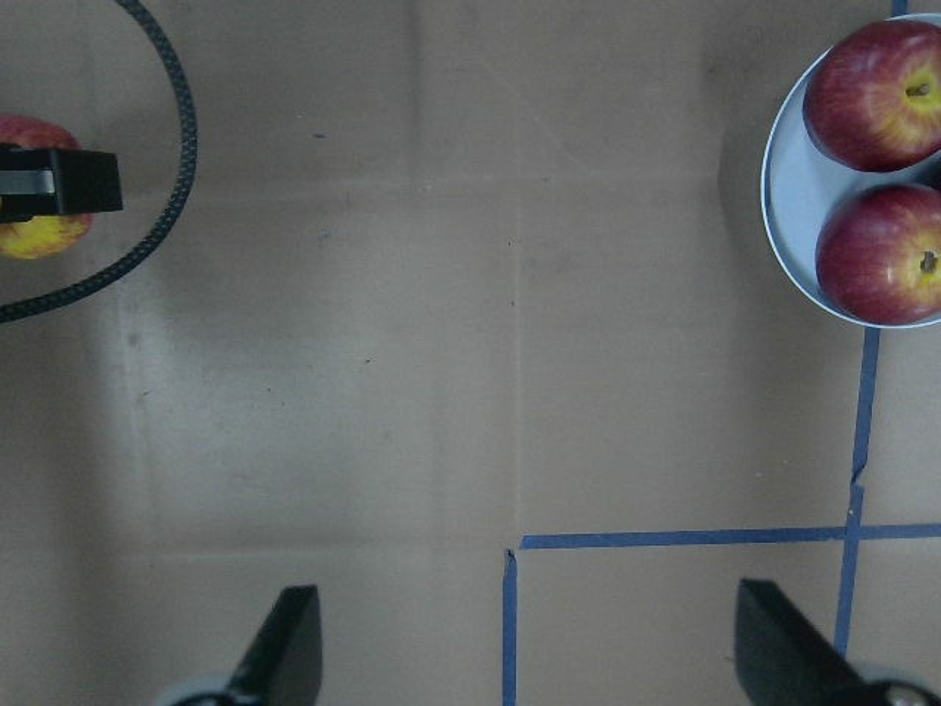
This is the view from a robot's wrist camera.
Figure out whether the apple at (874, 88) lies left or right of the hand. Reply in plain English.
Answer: The apple at (874, 88) is positioned to the gripper's right.
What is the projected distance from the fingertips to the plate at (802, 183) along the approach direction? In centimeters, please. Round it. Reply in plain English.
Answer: In the gripper's forward direction, the gap from the tips to the plate at (802, 183) measures 27 centimeters.
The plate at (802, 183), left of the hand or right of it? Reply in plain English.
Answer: To line up with the plate at (802, 183), the gripper must shift right.
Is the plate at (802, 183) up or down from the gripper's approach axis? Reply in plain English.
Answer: For pointing at the plate at (802, 183), the required vertical shift in the gripper's own frame is up.
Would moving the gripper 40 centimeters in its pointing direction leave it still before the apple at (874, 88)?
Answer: no
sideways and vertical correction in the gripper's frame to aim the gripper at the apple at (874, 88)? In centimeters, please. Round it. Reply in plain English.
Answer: In the tool frame, pointing the fingers straight at the apple at (874, 88) calls for a shift of 19 centimeters to the right and 18 centimeters up.
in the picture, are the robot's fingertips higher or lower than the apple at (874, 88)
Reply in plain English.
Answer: In the picture, the robot's fingertips appear lower than the apple at (874, 88).
